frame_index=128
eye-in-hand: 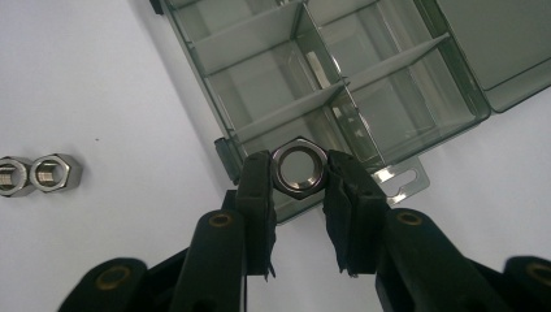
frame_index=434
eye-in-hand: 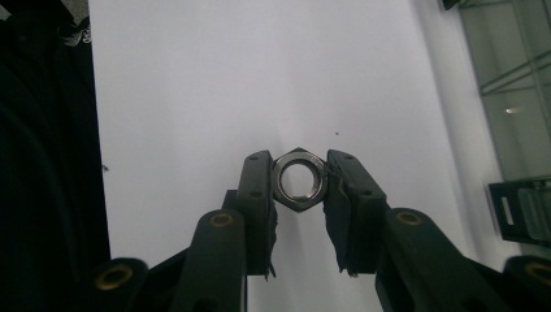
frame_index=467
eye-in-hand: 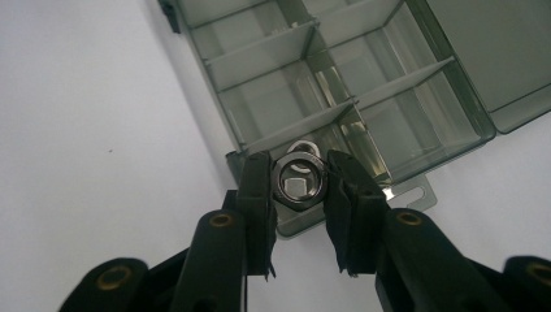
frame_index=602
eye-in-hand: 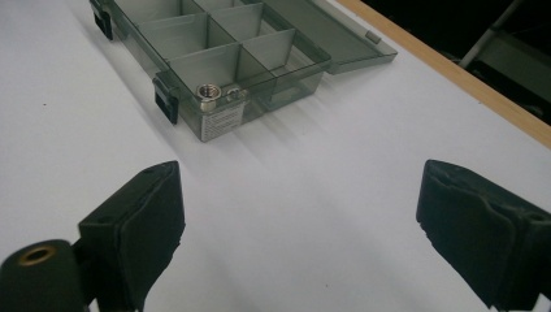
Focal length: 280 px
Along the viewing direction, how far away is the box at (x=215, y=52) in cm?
21.9
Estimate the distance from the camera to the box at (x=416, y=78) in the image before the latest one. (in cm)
16.4
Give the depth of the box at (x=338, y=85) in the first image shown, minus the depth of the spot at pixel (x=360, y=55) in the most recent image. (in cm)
-18.4
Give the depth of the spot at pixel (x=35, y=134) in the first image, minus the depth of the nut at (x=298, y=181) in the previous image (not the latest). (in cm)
8.6
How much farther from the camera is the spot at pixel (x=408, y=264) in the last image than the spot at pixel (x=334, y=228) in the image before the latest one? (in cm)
10.6
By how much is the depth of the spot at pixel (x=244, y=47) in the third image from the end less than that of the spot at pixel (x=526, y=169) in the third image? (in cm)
4.9
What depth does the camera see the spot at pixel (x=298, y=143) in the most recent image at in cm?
23.4
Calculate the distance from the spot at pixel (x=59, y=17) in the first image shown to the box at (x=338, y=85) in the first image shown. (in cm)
17.8
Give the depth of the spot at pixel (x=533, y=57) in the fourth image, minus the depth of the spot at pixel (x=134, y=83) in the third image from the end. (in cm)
110.9
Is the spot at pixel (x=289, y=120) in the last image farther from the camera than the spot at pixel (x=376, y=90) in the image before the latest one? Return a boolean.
True
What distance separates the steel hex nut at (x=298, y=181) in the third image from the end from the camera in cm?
12.6
